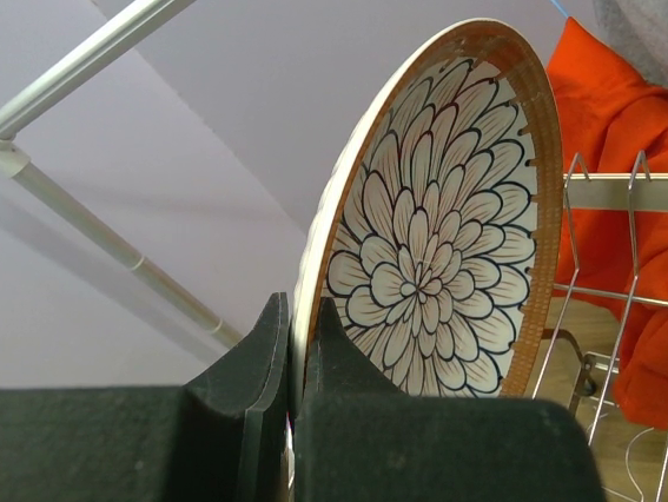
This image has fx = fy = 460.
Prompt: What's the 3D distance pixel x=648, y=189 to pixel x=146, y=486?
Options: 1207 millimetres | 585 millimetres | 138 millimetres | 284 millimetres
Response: 284 millimetres

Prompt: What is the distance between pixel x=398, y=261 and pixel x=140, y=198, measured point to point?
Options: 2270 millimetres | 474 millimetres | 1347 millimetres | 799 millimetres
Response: 474 millimetres

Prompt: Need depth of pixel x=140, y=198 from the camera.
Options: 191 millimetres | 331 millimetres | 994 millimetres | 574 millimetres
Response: 574 millimetres

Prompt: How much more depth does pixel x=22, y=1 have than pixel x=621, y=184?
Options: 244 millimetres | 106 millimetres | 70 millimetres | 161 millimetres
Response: 244 millimetres

